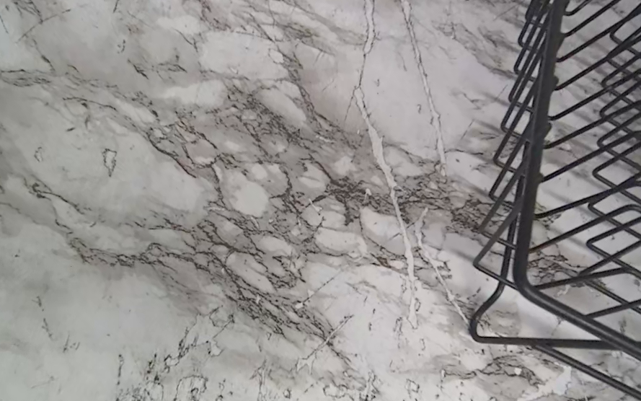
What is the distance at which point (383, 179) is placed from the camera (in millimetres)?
329

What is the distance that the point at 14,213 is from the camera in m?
0.241

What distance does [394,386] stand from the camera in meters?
0.277

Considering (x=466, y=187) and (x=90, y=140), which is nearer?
(x=90, y=140)

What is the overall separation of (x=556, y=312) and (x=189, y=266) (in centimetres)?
17.6

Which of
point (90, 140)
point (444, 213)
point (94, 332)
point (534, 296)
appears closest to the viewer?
point (534, 296)

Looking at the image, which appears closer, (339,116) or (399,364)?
(399,364)

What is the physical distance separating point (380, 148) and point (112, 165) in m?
0.173

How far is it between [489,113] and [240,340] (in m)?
0.245

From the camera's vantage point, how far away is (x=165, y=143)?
0.286 metres

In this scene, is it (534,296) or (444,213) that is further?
(444,213)

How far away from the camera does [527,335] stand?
12.65 inches

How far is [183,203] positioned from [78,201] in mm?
58

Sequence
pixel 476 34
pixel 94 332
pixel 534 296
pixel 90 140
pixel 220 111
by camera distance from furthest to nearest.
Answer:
1. pixel 476 34
2. pixel 220 111
3. pixel 90 140
4. pixel 94 332
5. pixel 534 296

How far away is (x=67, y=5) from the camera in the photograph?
0.298 m

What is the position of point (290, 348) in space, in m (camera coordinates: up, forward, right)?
(-0.078, 0.265, -0.017)

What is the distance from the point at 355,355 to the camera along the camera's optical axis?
0.276m

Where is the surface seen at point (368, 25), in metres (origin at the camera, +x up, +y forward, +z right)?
(0.118, 0.375, 0.032)

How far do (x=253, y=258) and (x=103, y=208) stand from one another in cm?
8.9

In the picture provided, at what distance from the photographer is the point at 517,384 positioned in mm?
305

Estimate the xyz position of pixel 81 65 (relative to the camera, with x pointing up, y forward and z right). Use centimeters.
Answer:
(7.6, 28.6, -14.6)

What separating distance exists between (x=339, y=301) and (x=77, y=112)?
18.6 centimetres

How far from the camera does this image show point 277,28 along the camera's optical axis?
0.347m
